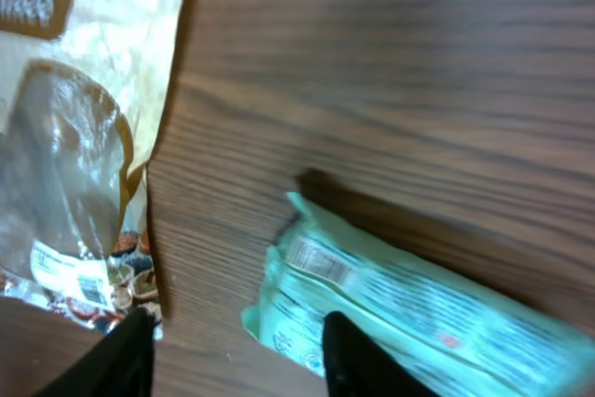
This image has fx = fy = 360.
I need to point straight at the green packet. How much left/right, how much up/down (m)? Right: 0.089 m, then down: 0.038 m
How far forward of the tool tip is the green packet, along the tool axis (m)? ~0.031 m
